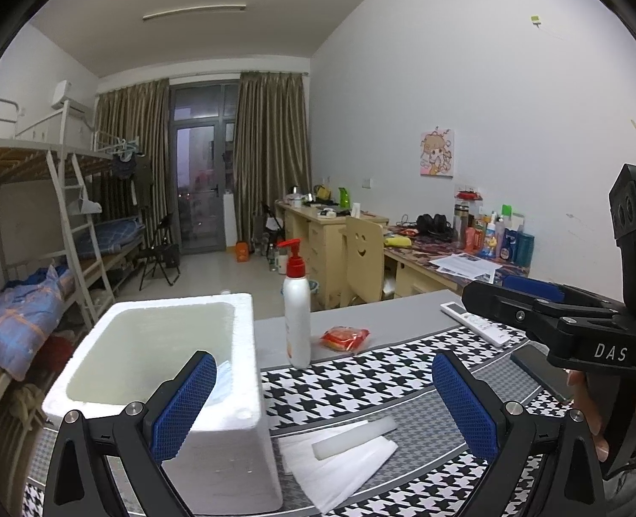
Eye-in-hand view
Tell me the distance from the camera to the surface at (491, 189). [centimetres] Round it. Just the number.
111
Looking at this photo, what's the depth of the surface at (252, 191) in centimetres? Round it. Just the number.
360
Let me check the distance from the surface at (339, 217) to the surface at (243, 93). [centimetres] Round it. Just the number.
266
